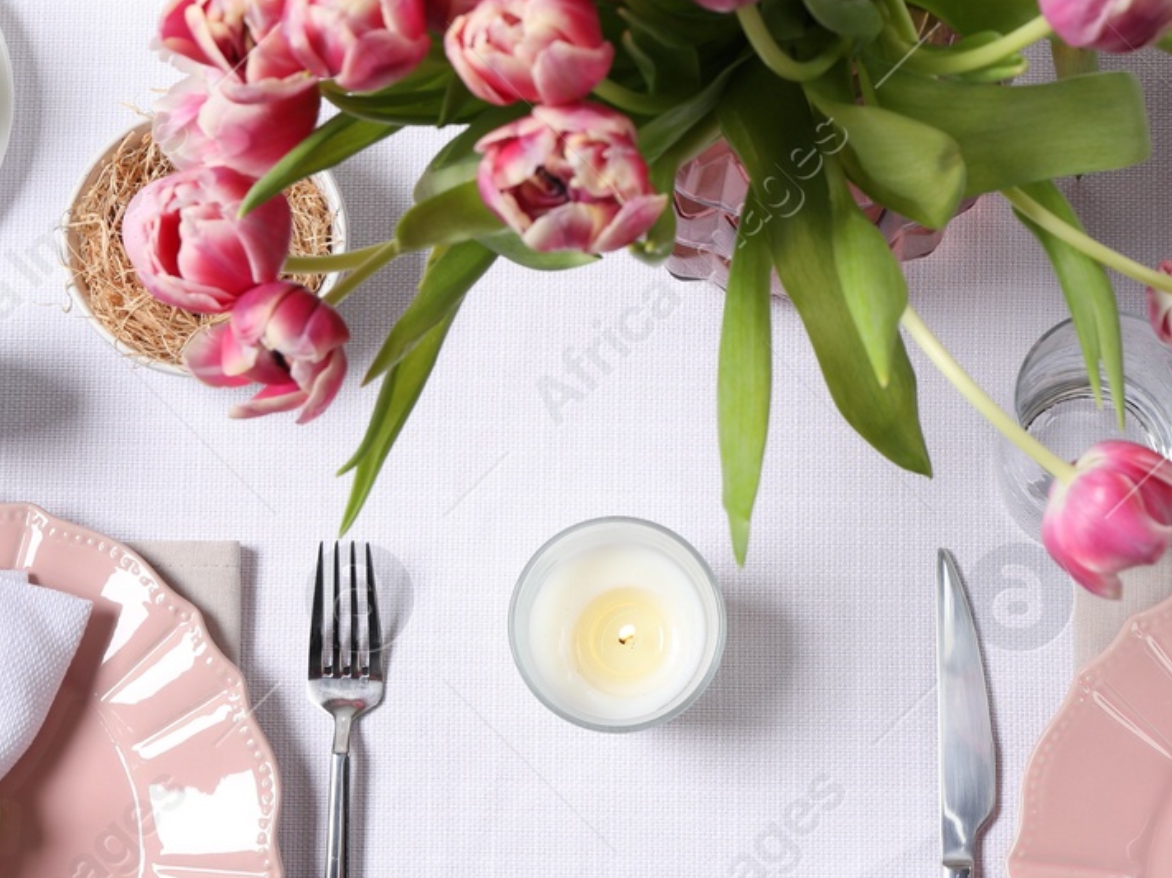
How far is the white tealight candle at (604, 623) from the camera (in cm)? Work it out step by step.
Endpoints: (509, 623), (726, 623)
Physical size ≈ 9.8 cm
Size in pixels = 726 - 509 = 217 px
Focal length ≈ 1770 px
Depth = focal length × physical size / size in pixels = 1770 × 9.8 / 217 = 79.9 cm
